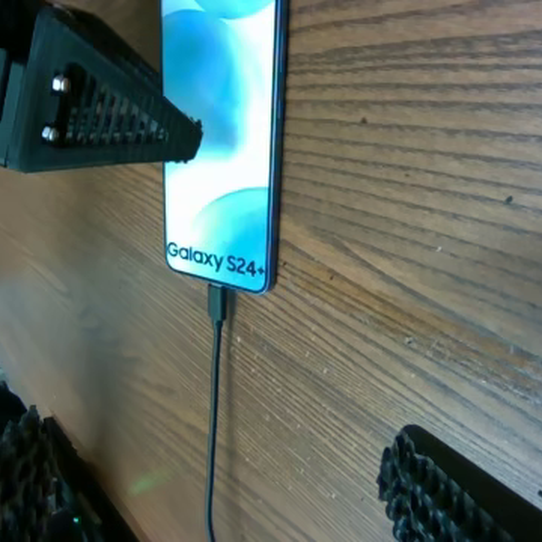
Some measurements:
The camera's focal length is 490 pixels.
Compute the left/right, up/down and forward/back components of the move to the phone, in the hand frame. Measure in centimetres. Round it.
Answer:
left 1 cm, up 8 cm, forward 20 cm
